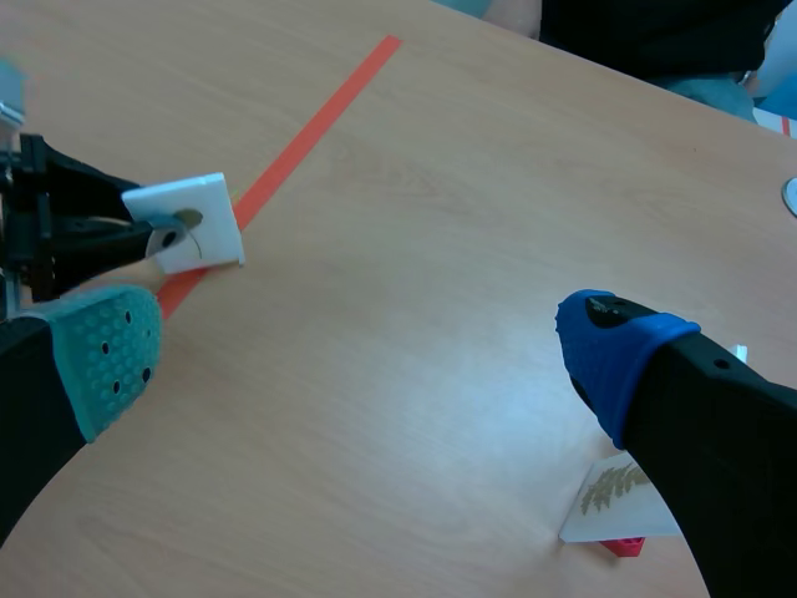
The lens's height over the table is 326 mm.
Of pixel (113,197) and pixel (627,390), pixel (113,197) is lower.
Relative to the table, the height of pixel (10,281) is 112 mm.
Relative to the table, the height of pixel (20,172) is 134 mm.
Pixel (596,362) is 237 mm above the table.
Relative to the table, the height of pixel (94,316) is 240 mm.
